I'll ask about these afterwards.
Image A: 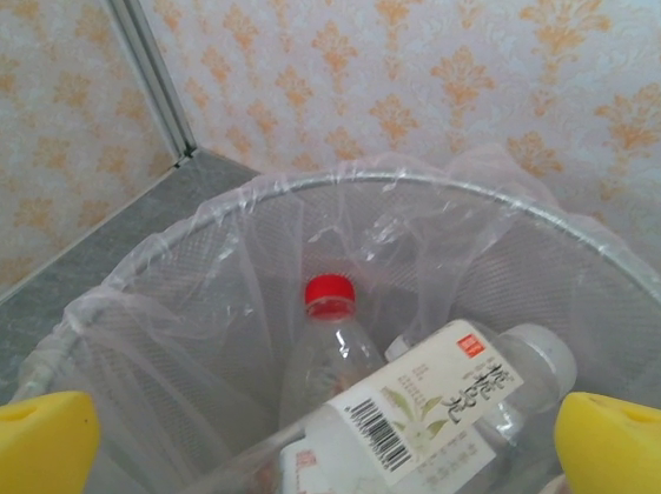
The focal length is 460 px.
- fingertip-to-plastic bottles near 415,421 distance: 99 millimetres
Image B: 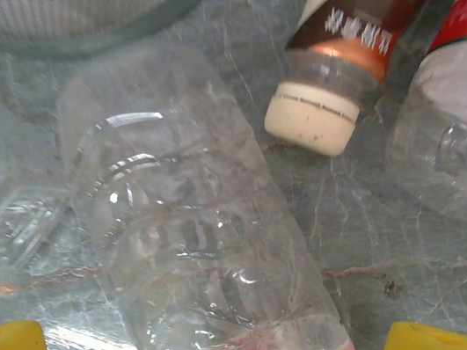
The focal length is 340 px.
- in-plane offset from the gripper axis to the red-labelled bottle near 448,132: 66 millimetres to the right, 50 millimetres up
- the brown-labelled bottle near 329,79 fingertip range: 90 millimetres
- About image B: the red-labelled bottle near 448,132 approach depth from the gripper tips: 28 millimetres
